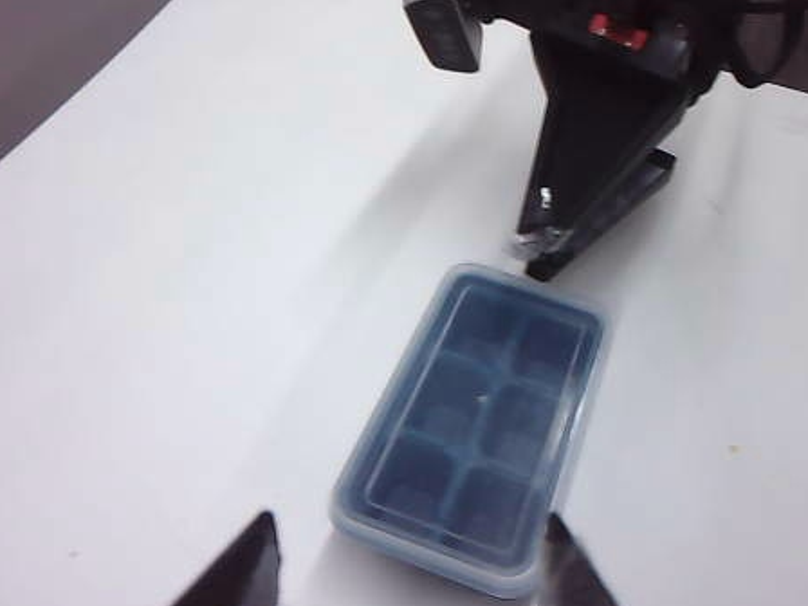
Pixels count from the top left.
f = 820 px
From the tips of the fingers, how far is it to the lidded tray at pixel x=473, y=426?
~7.6 in

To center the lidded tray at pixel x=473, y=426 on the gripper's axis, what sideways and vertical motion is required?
right: 0.1 in, down: 5.0 in

